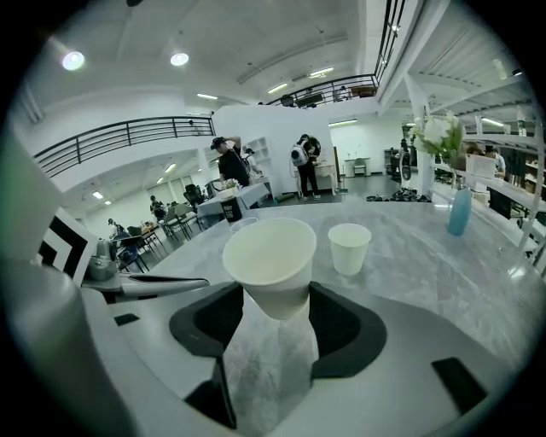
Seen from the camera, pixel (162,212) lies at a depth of 3.4 m.
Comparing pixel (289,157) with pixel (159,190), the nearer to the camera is pixel (289,157).
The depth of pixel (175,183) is 4.7 m.
